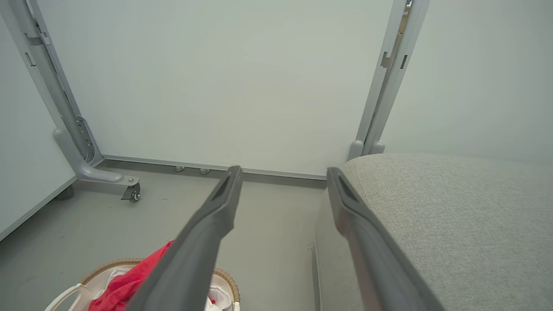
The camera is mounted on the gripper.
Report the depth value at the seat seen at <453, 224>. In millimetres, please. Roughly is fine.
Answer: It's 253 mm away.
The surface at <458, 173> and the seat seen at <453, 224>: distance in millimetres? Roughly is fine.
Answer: It's about 135 mm.
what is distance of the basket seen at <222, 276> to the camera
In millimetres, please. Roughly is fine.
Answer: Roughly 402 mm from the viewpoint.
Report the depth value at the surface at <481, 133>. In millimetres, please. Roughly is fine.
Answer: Approximately 632 mm.
